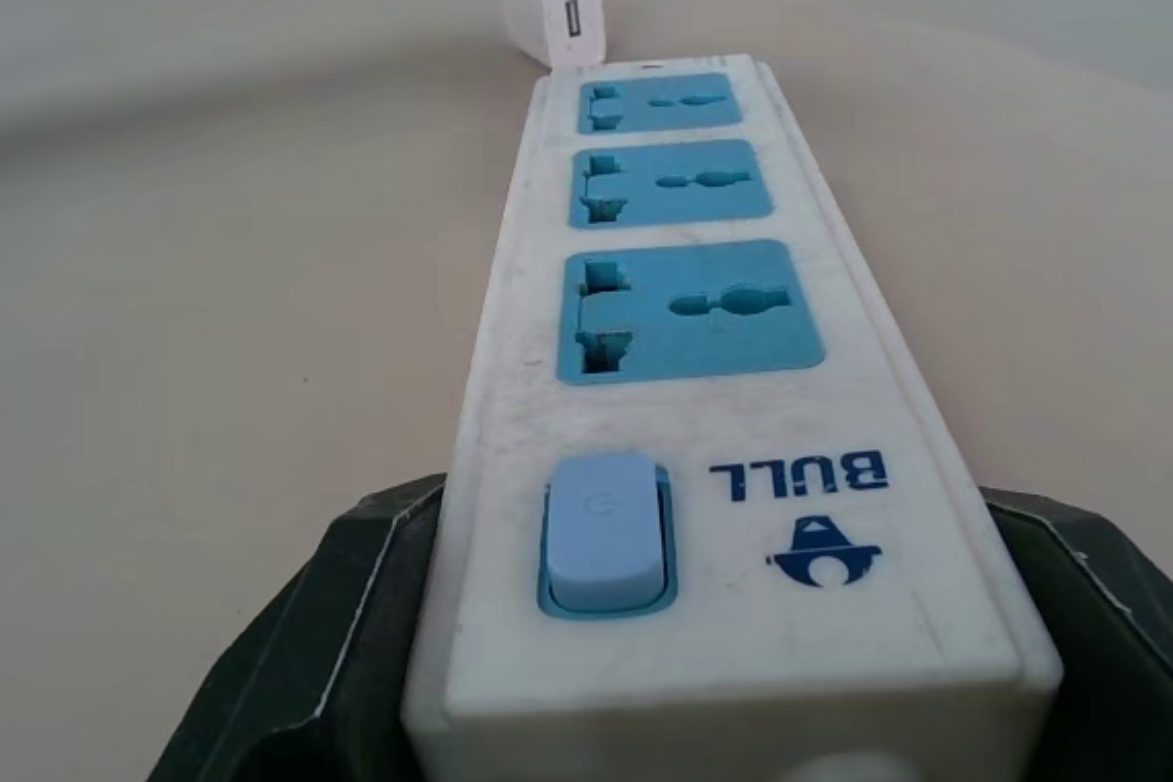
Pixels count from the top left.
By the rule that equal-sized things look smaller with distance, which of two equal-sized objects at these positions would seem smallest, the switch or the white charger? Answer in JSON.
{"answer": "the white charger"}
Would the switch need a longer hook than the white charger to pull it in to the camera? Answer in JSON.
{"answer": "no"}
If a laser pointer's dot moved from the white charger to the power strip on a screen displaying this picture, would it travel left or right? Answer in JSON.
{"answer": "right"}
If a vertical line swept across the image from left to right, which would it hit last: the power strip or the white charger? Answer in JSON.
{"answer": "the power strip"}
